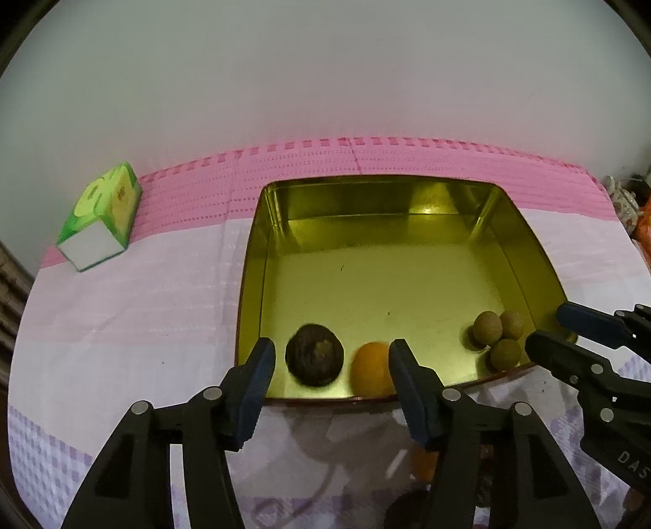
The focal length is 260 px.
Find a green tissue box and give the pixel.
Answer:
(100, 216)

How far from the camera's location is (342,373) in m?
0.166

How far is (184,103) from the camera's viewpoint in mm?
277

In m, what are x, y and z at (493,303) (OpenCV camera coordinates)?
(0.148, 0.033, 0.191)

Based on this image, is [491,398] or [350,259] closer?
[491,398]

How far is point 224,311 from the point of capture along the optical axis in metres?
0.197

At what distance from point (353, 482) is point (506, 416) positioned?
0.114 metres

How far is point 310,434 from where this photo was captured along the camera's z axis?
141mm

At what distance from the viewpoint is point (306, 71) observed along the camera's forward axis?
27.4 cm

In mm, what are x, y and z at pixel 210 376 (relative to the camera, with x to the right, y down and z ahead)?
(-86, 82, 165)

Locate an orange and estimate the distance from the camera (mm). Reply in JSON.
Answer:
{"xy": [371, 368], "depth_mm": 143}

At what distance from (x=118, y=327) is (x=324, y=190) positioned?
241mm

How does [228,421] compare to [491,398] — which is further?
[491,398]

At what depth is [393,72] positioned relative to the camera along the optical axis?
10.94 inches

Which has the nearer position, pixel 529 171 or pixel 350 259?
pixel 350 259

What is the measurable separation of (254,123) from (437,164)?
26.6 cm

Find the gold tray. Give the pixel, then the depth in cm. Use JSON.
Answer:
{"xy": [254, 261], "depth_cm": 18.2}

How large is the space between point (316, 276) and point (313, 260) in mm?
17

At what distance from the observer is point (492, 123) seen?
32.8 cm

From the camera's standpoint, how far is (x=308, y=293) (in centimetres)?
20.5

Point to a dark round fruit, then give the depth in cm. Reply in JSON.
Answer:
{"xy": [314, 360], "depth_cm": 14.6}
